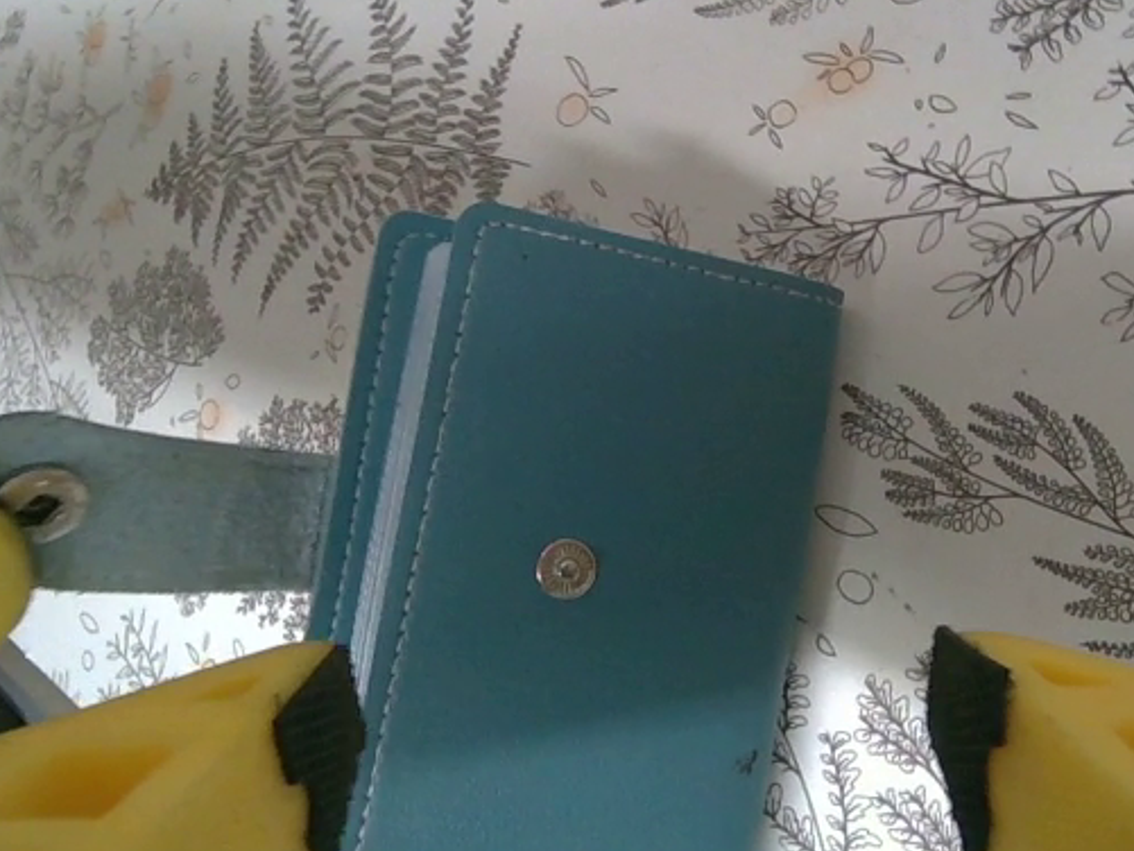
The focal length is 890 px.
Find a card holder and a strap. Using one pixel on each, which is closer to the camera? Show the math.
Card holder: pixel (589, 415), depth: about 13.5 cm
Strap: pixel (186, 512), depth: about 11.4 cm
Compare the depths: 11.4 < 13.5
Answer: strap
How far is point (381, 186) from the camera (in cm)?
23.2
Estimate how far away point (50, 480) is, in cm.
10.0
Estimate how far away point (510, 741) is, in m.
0.13
